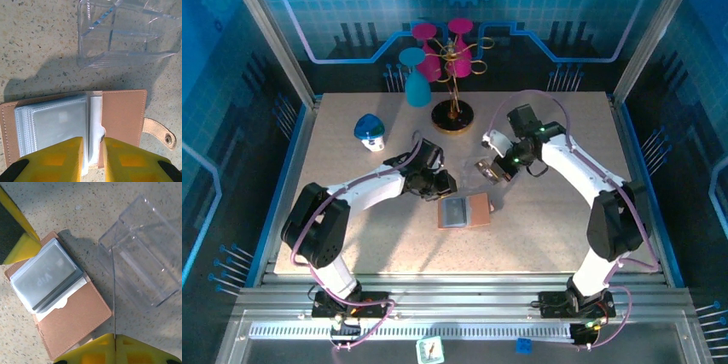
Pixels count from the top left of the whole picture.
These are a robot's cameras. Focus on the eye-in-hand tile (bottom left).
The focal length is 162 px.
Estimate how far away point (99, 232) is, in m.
0.24
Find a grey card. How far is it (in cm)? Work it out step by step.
Pixel: (49, 274)
Edges: (19, 297), (69, 255)
Size in the image = sqrt((69 - 19)^2 + (297 - 255)^2) = 65 px
Actual size ≈ 9.5 cm
Distance from the camera = focal length * actual size / size in the image = 162 * 9.5 / 65 = 23.7 cm
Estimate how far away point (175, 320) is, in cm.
21.5
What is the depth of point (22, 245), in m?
0.14
